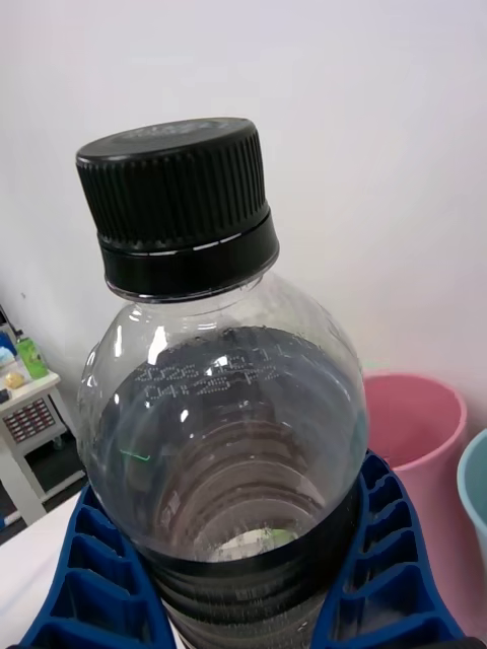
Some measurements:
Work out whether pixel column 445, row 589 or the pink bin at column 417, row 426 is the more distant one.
the pink bin at column 417, row 426

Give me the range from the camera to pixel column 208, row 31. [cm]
45.0 cm

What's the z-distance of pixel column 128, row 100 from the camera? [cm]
62.2 cm

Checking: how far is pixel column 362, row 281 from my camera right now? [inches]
17.4 in

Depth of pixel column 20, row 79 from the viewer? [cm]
89.9 cm

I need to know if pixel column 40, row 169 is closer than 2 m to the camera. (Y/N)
Y

